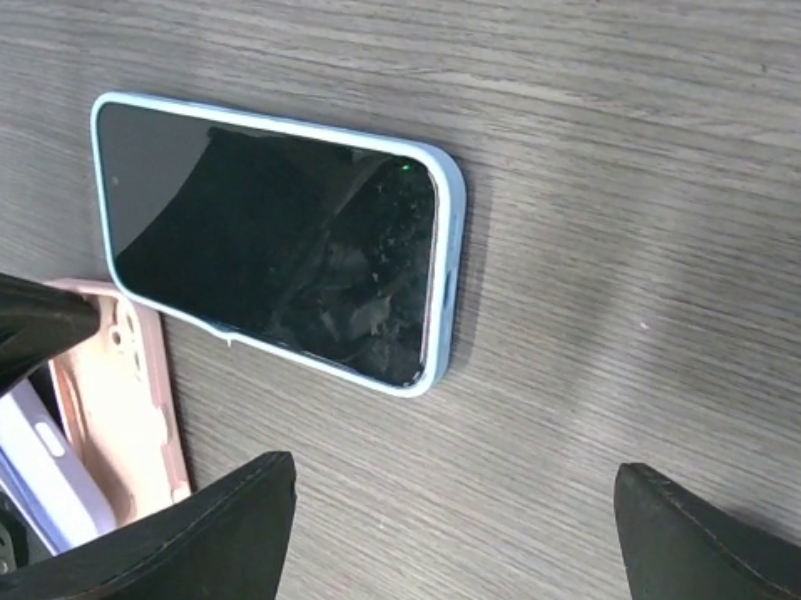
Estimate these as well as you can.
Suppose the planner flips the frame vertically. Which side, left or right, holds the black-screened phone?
left

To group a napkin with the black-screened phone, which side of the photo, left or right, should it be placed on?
left

